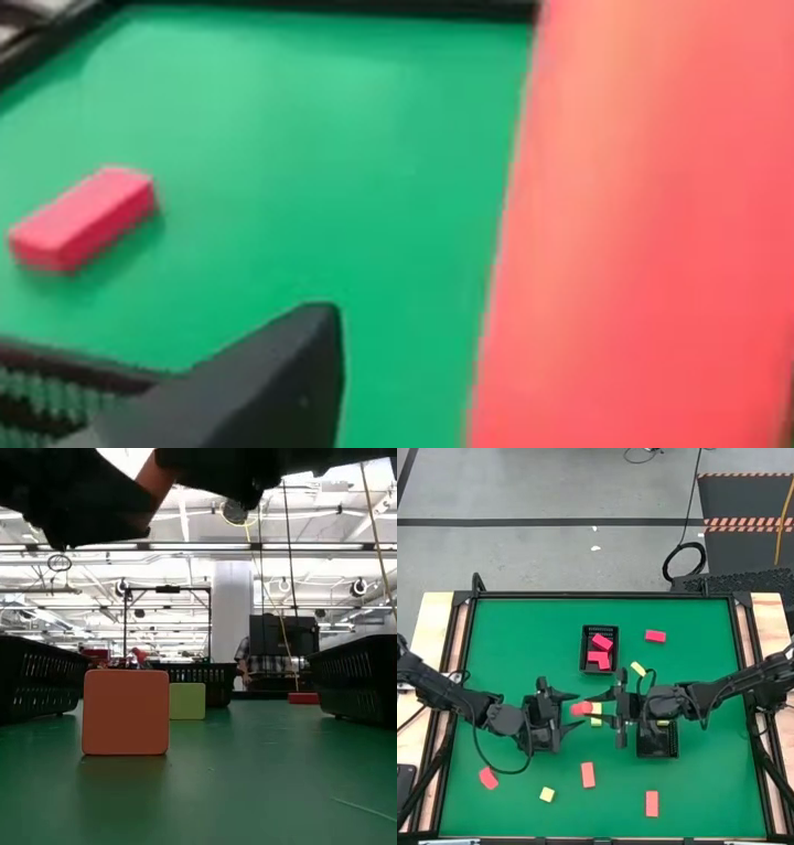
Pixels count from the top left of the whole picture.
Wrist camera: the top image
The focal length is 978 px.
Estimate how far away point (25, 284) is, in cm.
42.8
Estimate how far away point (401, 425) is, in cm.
34.5
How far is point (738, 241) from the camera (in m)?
0.089
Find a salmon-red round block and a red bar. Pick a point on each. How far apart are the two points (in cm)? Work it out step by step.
Salmon-red round block: pixel (684, 184), depth ~ 8.9 cm
Red bar: pixel (82, 215), depth ~ 43.8 cm
Offset across the image ~ 20.9 cm
Depth offset = 43.8 - 8.9 = 34.9 cm
Distance = sqrt(offset across the image**2 + depth offset**2) = sqrt(20.9**2 + 34.9**2) = 40.7 cm
